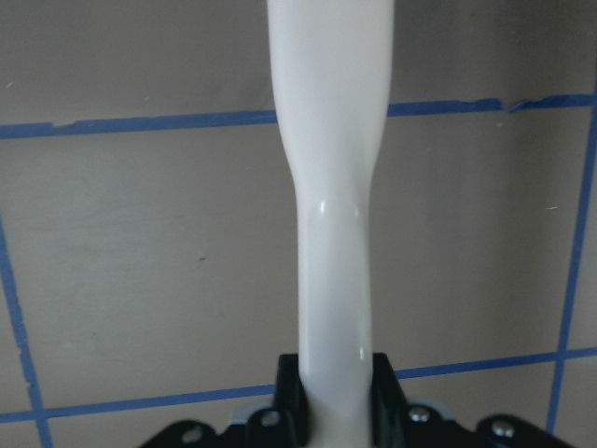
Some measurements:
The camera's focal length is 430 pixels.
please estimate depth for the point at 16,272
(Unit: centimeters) 34.0 centimetres.
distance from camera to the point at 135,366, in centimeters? 37.4 centimetres.
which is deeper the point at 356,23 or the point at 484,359 The point at 484,359.
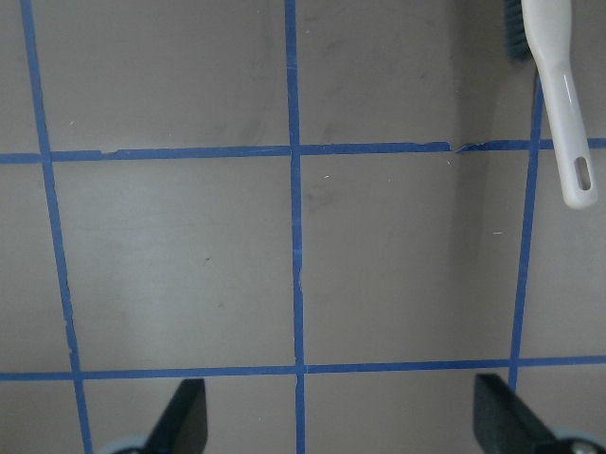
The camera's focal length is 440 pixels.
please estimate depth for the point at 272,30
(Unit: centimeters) 40.5 centimetres.
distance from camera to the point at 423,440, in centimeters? 50.8 centimetres.
